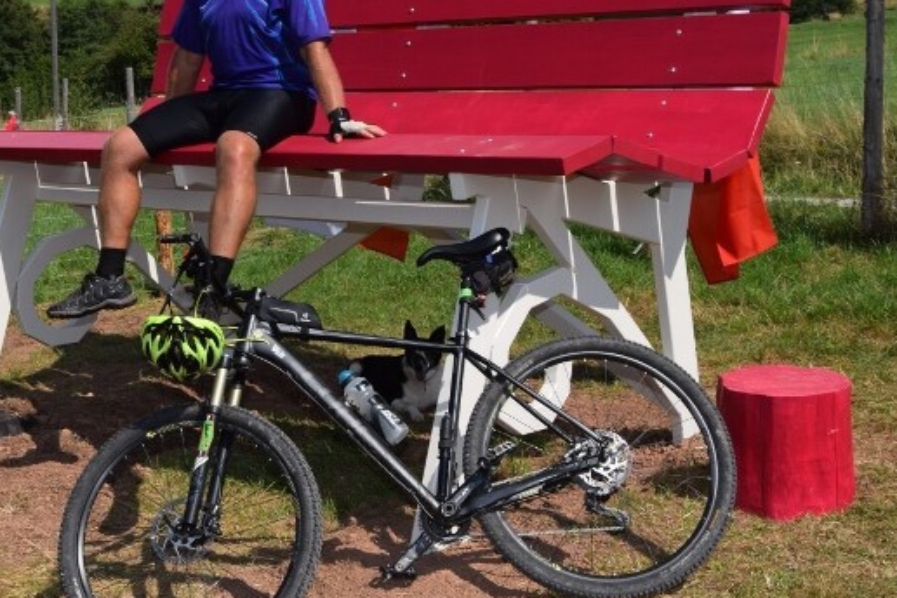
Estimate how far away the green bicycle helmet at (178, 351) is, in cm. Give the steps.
Edge pixels: (140, 346), (226, 346)
Actual span ≈ 20.0 cm
Span in the image = 226 − 140 = 86 px
Focal length ≈ 1340 px
Depth = focal length × actual span ÷ span in the image = 1340 × 20.0 ÷ 86 = 311.6 cm
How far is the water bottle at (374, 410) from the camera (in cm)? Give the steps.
Edge pixels: (340, 372), (401, 443)
Actual span ≈ 23.9 cm
Span in the image = √((401 − 340)² + (443 − 372)²) = 94 px
Depth = focal length × actual span ÷ span in the image = 1340 × 23.9 ÷ 94 = 340.7 cm
